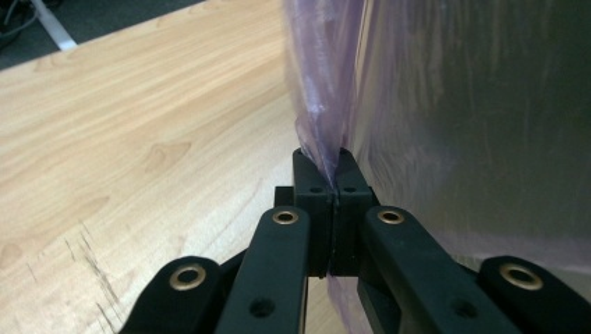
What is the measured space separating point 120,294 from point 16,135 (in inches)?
6.24

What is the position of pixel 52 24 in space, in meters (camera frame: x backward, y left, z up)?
(-1.355, 1.095, 0.645)

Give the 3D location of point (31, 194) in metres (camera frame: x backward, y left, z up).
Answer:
(-0.196, 0.173, -0.018)

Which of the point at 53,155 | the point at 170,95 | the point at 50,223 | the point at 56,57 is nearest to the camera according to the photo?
the point at 50,223

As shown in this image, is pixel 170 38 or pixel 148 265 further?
pixel 170 38

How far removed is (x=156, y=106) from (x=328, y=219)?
21.6 cm

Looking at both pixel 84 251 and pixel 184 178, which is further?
pixel 184 178

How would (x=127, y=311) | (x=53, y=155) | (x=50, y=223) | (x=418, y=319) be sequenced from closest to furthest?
(x=418, y=319) → (x=127, y=311) → (x=50, y=223) → (x=53, y=155)

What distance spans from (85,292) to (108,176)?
78mm

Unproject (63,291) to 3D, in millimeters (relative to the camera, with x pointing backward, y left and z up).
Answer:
(-163, 126, -69)

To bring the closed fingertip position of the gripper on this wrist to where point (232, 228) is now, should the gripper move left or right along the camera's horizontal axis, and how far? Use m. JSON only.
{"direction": "left", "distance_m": 0.050}

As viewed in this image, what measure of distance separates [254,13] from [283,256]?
355mm

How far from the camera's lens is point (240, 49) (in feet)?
1.008

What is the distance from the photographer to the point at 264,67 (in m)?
0.292

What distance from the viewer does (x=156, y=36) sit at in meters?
0.311

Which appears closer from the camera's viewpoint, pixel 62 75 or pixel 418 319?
pixel 418 319

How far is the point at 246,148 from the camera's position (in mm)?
230

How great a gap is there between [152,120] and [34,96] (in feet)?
0.346

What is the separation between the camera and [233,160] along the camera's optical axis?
8.76 inches

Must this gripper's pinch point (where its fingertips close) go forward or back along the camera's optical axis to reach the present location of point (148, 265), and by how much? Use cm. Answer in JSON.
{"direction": "forward", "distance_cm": 6.2}

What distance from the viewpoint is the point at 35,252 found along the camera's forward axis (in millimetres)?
175

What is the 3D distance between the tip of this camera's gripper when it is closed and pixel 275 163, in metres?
0.114

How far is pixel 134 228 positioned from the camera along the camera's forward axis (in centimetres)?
18.7

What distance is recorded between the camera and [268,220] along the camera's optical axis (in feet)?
0.245

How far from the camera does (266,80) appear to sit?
0.920 feet

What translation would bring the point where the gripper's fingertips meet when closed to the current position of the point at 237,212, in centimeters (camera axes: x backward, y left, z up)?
(-8.6, 4.8, -2.3)
